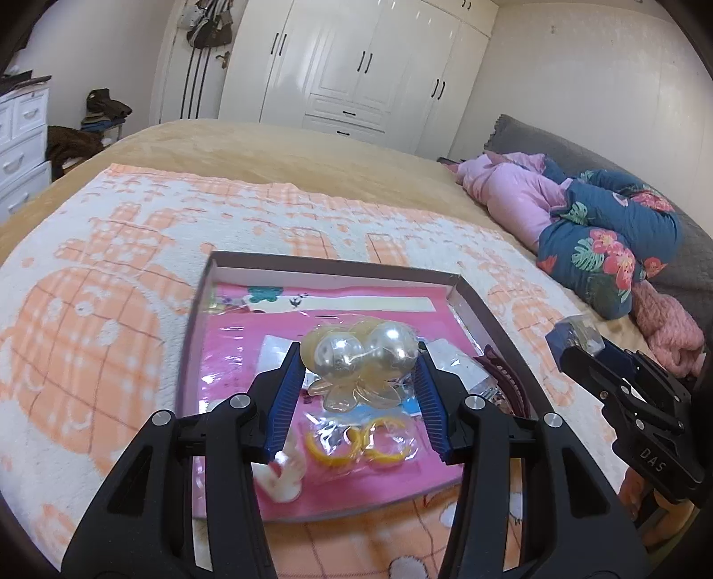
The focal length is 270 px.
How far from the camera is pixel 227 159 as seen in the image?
593mm

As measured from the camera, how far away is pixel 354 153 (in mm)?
1057

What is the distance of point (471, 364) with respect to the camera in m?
0.23

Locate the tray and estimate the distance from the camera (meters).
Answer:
(331, 266), 0.287 meters

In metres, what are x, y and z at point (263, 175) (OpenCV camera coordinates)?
(-0.200, -0.234, 0.539)

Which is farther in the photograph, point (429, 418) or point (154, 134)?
point (154, 134)

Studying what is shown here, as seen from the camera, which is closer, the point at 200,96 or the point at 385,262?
the point at 385,262

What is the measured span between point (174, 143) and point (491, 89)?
2.71 metres

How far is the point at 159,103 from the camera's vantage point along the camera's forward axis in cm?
191.3

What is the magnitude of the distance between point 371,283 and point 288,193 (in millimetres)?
266

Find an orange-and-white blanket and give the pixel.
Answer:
(103,312)

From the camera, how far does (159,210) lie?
0.32 m

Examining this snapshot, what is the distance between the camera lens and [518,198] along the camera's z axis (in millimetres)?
748

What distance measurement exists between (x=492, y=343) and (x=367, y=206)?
36.7 cm

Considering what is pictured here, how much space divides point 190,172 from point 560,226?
0.96 m

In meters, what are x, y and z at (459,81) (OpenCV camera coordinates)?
(1.064, -2.083, 2.108)

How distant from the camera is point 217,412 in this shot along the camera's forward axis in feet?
0.22

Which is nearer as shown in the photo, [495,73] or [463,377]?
[463,377]

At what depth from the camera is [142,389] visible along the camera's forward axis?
0.476ft
